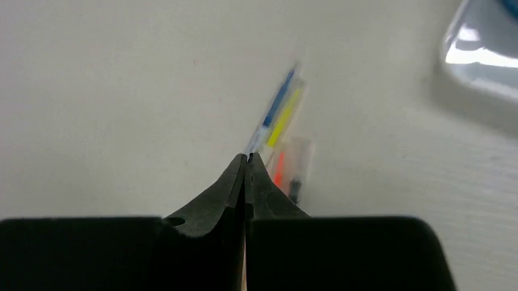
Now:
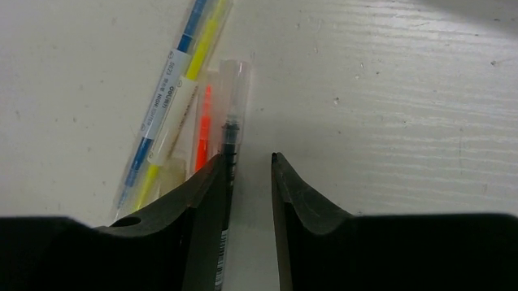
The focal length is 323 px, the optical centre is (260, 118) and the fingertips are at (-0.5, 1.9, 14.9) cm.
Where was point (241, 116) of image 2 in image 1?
[303, 177]
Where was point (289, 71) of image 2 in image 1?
[340, 148]
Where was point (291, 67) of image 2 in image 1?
[341, 145]
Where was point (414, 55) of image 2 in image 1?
[432, 147]
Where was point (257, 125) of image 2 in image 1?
[315, 184]
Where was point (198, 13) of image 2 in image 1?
[279, 102]
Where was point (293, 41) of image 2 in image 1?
[344, 127]
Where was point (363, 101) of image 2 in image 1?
[392, 175]
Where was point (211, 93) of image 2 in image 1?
[284, 158]
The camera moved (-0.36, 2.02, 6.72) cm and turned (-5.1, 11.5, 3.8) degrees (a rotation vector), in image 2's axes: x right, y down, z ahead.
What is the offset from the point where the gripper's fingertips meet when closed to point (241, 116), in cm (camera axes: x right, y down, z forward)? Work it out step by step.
In image 1: (303, 177)
Lens distortion: small
With the camera's turn undone = (303, 177) rotated by (5.1, -11.5, -3.8) degrees = (241, 147)
Disparity in y = 147 − 116 = 31 px
Pixels from centre = 147 − 118 = 29 px
Depth = (focal length × move down − pixels from centre × move ahead) ÷ disparity = (323 × 2.02 − 29 × 6.72) ÷ 31 = (652.46 − 194.88) ÷ 31 = 457.58 ÷ 31 = 14.8 cm
Right of the camera = (x − centre x) × depth ÷ focal length = (241 − 260) × 14.8 ÷ 323 = -0.9 cm
Down from the camera = (y − centre y) × depth ÷ focal length = (116 − 118) × 14.8 ÷ 323 = -0.1 cm
From the fingertips = (right, down, depth) − fingertips = (-0.9, -0.1, 14.8) − (-0.5, 1.9, 14.9) = (-0.4, -2.0, -0.1) cm
Between the fingers? maybe
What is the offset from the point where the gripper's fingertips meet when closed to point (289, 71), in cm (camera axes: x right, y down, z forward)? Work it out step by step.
In image 1: (340, 148)
Lens distortion: small
With the camera's turn undone = (340, 148) rotated by (5.1, -11.5, -3.8) degrees = (274, 116)
Disparity in y = 116 − 71 = 45 px
Pixels from centre = 116 − 118 = -2 px
Depth = (focal length × move down − pixels from centre × move ahead) ÷ disparity = (323 × 2.02 − (-2) × 6.72) ÷ 45 = (652.46 − (-13.44)) ÷ 45 = 665.9 ÷ 45 = 14.8 cm
Right of the camera = (x − centre x) × depth ÷ focal length = (289 − 260) × 14.8 ÷ 323 = 1.3 cm
Down from the camera = (y − centre y) × depth ÷ focal length = (71 − 118) × 14.8 ÷ 323 = -2.2 cm
From the fingertips = (right, down, depth) − fingertips = (1.3, -2.2, 14.8) − (-0.5, 1.9, 14.9) = (1.8, -4.1, -0.1) cm
Between the fingers? no
